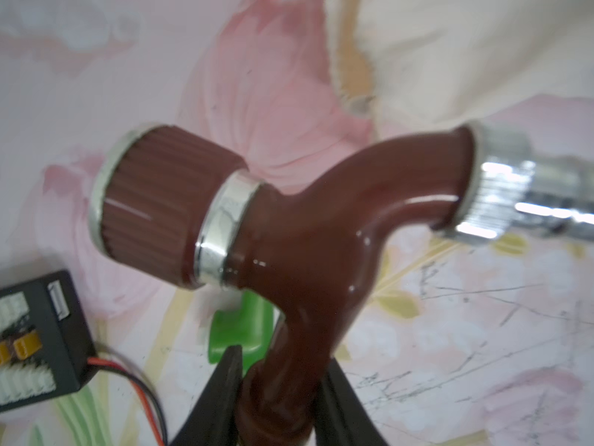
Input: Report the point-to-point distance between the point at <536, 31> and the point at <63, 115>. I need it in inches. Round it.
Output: ~11 inches
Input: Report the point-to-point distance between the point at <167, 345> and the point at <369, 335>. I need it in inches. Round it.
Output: ~5 inches
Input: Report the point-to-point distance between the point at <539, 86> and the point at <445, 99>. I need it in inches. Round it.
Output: ~2 inches
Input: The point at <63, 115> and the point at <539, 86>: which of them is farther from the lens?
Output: The point at <539, 86>
